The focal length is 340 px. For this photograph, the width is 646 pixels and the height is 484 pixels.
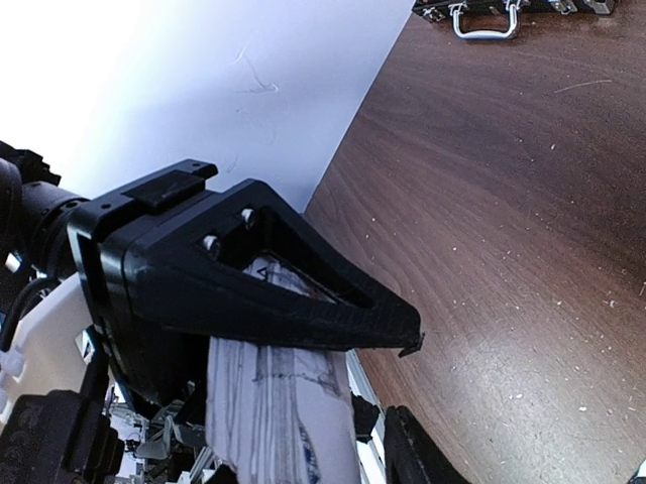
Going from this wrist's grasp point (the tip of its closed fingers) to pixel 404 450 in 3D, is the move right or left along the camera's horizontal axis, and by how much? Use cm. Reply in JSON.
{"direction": "right", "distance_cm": 1.7}

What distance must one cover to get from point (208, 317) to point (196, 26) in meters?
0.544

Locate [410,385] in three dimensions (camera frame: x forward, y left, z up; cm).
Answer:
(29.4, -7.7, -13.7)

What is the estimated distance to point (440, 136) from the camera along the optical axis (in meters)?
0.352

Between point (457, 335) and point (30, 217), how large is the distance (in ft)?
0.987

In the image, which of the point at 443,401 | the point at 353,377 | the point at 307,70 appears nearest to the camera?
the point at 443,401

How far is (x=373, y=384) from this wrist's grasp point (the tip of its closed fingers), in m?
0.268

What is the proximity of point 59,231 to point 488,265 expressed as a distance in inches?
11.24

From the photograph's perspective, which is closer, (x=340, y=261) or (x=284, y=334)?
(x=284, y=334)

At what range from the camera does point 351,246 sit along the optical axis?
449 mm

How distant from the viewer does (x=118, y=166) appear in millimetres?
547

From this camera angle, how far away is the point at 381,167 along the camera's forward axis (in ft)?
1.436

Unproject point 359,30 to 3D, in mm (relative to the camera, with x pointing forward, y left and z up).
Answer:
(507, -54, 354)

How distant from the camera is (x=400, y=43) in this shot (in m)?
0.482

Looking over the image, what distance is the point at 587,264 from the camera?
0.185 metres

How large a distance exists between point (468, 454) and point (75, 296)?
0.274 metres

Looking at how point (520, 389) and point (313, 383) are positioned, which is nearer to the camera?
point (313, 383)

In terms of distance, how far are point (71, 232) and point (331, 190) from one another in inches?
18.88

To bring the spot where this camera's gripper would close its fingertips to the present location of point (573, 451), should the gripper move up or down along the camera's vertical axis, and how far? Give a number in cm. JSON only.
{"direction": "down", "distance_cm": 8.1}

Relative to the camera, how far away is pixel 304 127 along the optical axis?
58.6 cm

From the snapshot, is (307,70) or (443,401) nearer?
(443,401)

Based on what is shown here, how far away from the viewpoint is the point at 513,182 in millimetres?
256

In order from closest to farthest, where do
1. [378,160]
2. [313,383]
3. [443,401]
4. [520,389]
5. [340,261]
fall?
[313,383] → [340,261] → [520,389] → [443,401] → [378,160]

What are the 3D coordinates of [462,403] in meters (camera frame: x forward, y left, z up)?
(0.239, -0.108, -0.132)

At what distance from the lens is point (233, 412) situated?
70 mm

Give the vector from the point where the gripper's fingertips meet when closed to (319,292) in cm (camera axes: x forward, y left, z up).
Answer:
(1.9, 0.4, 3.7)

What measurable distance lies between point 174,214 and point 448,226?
271 mm
